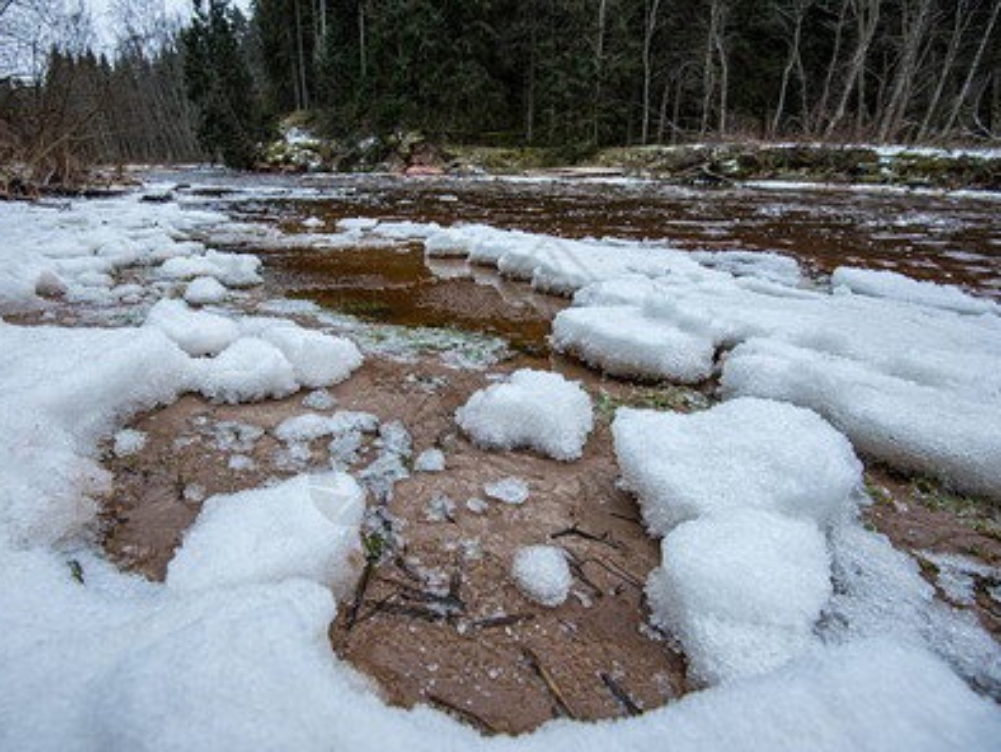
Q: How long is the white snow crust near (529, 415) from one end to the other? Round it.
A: 0.22 m.
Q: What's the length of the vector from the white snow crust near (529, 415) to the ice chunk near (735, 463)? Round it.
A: 0.31 m.
